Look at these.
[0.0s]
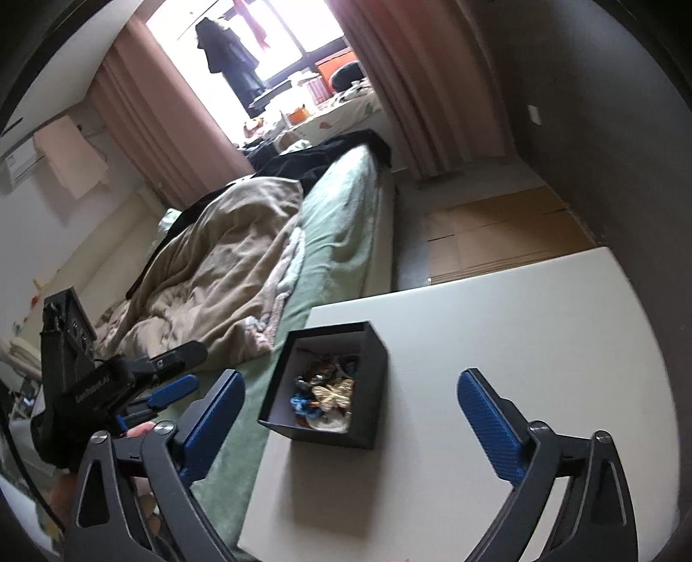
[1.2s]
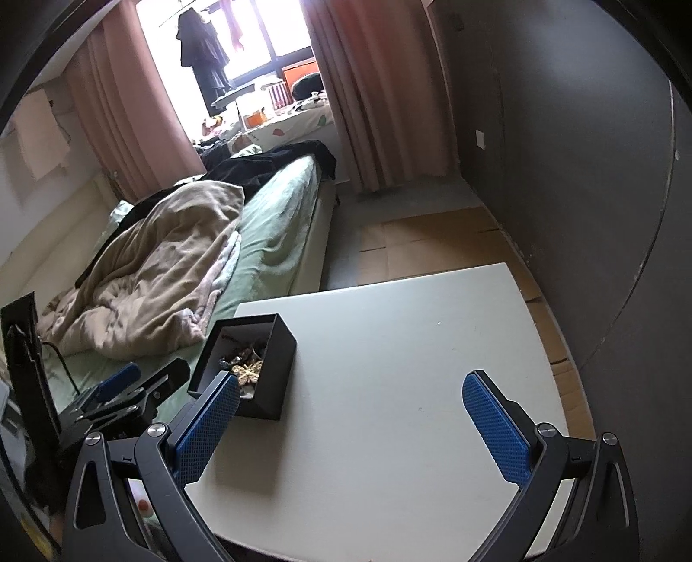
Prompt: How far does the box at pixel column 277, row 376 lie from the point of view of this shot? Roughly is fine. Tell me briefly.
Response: Around 29 centimeters.

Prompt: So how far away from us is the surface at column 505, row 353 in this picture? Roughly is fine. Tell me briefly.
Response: Close to 25 centimeters.

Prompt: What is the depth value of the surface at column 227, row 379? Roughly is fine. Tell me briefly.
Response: It's 10 centimeters away.

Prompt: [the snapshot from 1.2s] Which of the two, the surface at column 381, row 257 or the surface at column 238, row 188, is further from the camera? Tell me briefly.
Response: The surface at column 381, row 257 sits farther back.

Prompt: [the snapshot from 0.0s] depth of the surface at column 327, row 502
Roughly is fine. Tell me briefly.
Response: Roughly 20 centimeters.

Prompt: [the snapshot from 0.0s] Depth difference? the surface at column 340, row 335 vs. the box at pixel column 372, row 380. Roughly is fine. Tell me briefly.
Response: About 4 centimeters further away.

